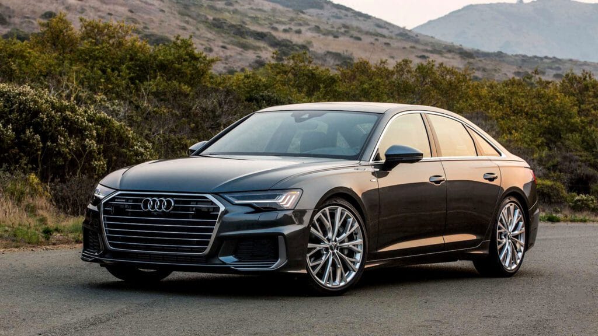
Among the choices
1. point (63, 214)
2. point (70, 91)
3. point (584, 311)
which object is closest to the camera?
point (584, 311)

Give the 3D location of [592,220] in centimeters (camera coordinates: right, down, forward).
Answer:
(770, 137, 2462)

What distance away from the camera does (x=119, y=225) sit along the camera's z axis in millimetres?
7500

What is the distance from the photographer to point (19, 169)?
18.4 meters

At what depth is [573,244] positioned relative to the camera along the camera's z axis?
47.1 feet

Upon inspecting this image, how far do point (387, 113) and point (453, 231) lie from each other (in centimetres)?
136

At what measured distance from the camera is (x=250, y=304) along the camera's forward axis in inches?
285

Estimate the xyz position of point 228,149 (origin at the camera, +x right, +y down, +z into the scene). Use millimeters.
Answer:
(-669, -179, 8859)

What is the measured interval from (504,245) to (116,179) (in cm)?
437

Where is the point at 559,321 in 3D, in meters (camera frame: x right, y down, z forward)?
(1.94, 1.14, 6.99)

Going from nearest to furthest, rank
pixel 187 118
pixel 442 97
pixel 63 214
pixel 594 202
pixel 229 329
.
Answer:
pixel 229 329 → pixel 63 214 → pixel 187 118 → pixel 594 202 → pixel 442 97

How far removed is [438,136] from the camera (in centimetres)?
933

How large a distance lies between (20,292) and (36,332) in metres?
1.80

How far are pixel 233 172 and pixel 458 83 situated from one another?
5559 centimetres

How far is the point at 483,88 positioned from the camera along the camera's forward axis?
63625 mm

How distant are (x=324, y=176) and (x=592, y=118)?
49640mm

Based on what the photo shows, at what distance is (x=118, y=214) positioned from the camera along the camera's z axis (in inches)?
296

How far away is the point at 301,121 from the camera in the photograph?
884cm

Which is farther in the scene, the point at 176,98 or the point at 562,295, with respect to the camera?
the point at 176,98

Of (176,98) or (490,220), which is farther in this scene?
(176,98)

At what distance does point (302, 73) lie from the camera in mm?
56875

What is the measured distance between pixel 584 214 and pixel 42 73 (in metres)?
18.6
